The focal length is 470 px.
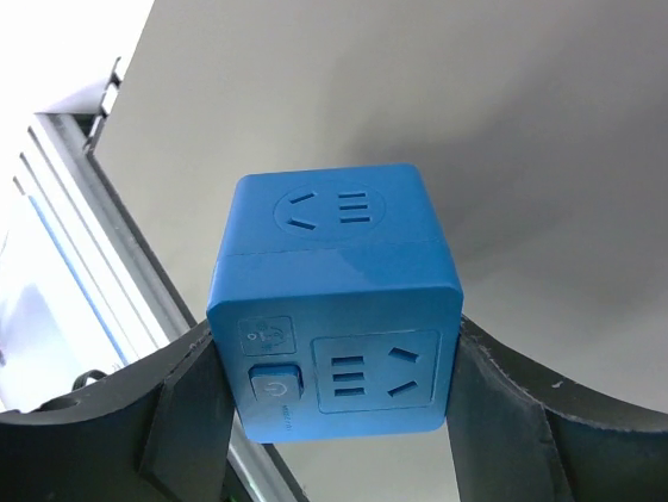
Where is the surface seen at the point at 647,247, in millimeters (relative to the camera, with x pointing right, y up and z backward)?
(95, 1, -139)

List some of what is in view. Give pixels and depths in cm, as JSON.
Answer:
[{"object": "blue cube socket", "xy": [336, 298], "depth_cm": 10.4}]

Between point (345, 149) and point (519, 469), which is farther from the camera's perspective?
point (345, 149)

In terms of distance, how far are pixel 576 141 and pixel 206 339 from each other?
0.124 meters

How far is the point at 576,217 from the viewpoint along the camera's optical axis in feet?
0.488

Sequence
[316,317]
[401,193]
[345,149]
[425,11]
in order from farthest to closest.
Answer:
1. [345,149]
2. [425,11]
3. [401,193]
4. [316,317]

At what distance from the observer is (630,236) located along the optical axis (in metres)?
0.141

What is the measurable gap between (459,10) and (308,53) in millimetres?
66

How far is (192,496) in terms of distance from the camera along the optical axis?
97mm

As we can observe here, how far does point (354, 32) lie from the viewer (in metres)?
0.182

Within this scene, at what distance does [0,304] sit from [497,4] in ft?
1.821

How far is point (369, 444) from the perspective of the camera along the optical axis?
0.227 m

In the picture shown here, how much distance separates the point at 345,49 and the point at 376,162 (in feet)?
0.152

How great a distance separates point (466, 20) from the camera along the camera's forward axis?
0.511 ft

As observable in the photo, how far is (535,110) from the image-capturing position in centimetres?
14.9

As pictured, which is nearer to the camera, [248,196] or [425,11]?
[248,196]

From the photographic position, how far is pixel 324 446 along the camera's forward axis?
0.247 m

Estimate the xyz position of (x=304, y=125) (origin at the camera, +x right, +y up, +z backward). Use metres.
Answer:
(-0.013, 0.055, -0.206)
